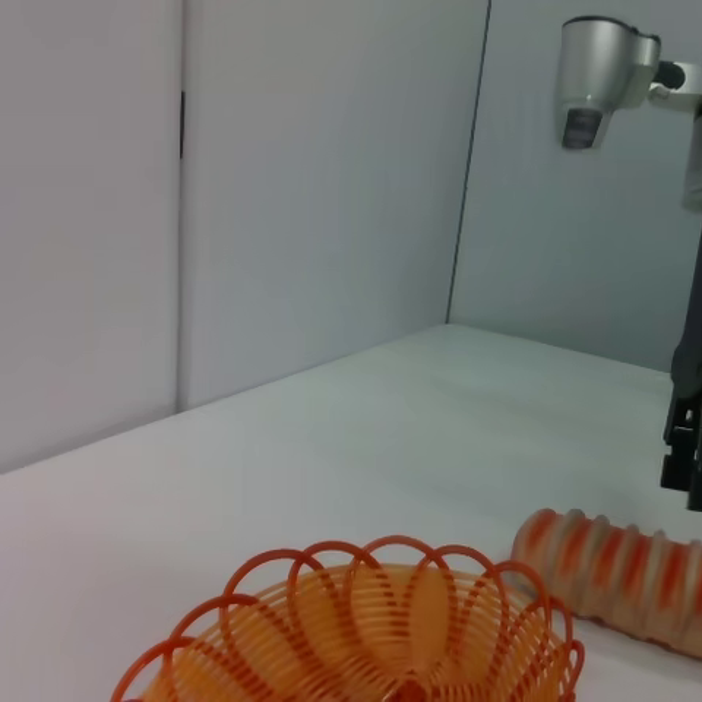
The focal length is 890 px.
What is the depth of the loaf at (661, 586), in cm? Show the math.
Physical size: about 4.5 cm
Endpoints: (648, 639), (673, 542)
Apparent size = sqrt((673 - 648)^2 + (639 - 542)^2) = 100 px
Distance from the camera = focal length * physical size / apparent size = 890 * 4.5 / 100 = 40.0 cm
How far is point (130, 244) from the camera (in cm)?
53.6
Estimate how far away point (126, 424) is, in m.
0.568
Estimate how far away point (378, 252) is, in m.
0.776
